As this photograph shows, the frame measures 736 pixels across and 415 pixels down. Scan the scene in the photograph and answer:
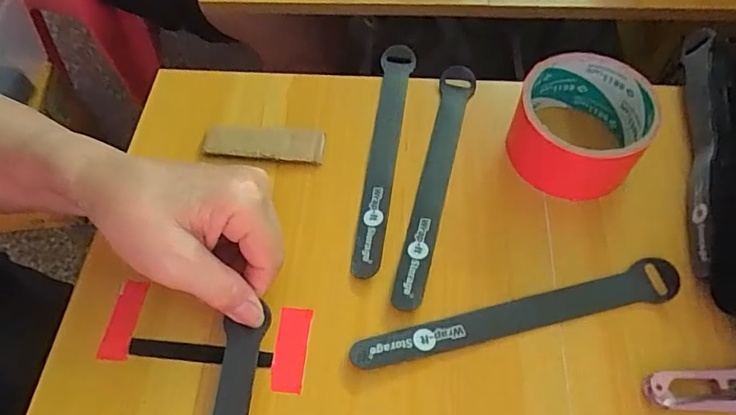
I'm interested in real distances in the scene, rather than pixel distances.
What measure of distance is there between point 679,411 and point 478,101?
0.807ft

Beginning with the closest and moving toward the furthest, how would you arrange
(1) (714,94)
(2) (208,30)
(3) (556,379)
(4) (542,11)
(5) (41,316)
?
(3) (556,379), (1) (714,94), (5) (41,316), (4) (542,11), (2) (208,30)

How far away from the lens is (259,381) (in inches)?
11.37

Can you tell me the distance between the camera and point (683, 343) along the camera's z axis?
0.954 feet

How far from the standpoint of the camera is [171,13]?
0.746m

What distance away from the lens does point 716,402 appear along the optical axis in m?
0.273

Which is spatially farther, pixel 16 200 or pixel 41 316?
pixel 41 316

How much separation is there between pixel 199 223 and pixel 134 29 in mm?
675

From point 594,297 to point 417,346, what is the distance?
0.112 meters

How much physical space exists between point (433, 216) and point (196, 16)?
1.851 ft

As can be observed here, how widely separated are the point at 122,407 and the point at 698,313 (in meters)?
0.349

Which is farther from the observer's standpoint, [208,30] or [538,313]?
[208,30]

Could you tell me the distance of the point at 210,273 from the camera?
26.3cm

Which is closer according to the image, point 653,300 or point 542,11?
point 653,300

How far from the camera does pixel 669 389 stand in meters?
0.270

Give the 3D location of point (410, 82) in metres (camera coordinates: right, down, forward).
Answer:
(0.034, -0.101, 0.409)

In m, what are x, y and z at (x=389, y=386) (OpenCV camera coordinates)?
(0.012, 0.099, 0.281)

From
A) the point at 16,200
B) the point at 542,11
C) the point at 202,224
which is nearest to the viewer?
the point at 202,224

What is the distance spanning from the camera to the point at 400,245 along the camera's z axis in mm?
318

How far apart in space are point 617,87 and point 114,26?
2.493 feet

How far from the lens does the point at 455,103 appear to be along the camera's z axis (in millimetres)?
390

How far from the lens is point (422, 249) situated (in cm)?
32.5

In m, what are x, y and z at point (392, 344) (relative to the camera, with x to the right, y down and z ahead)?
(0.014, 0.079, 0.293)
